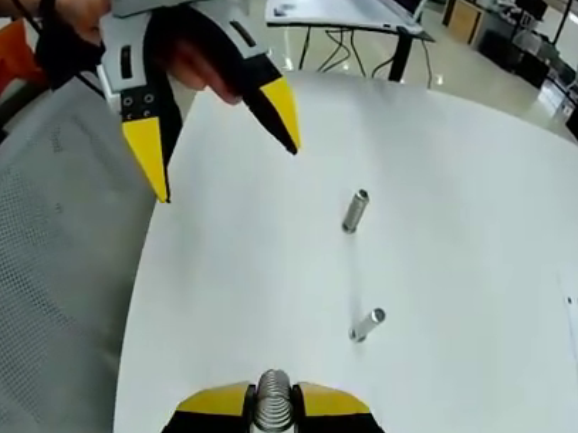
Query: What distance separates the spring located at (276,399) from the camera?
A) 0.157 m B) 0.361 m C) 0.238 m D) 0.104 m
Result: D)
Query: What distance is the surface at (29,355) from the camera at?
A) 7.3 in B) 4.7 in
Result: A)
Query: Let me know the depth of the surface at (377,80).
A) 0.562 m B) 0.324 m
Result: A)
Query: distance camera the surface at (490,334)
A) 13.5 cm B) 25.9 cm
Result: B)
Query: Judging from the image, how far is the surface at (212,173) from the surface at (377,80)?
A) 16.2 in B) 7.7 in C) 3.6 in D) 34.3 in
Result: A)
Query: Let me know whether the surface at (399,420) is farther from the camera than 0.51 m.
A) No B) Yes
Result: A)
